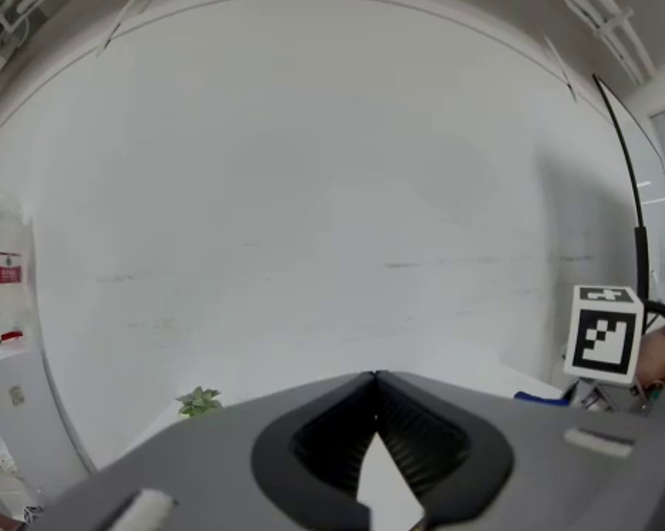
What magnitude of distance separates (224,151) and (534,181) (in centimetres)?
95.0

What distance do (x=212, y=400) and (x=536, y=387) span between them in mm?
709

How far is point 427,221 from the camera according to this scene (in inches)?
19.25

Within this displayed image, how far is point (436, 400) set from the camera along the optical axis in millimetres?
68

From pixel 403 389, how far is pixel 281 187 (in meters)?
0.479

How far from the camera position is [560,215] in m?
0.521

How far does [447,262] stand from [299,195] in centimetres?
39.4

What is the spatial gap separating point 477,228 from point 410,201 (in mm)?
210

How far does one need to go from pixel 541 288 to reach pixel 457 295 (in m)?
0.363

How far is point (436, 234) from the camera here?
48.9 centimetres

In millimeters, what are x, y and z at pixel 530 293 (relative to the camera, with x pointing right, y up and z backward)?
(618, -90, -502)

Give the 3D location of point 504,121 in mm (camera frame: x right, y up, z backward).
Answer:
(576, 512, -516)

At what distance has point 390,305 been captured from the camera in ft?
1.571

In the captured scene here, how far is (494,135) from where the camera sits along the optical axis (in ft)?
1.675

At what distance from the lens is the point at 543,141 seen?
52.8 centimetres

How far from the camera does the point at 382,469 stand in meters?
0.282

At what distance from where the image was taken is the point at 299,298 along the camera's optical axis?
1.541ft

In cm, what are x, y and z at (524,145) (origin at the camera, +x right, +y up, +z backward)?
(66.0, 43.6, -51.8)
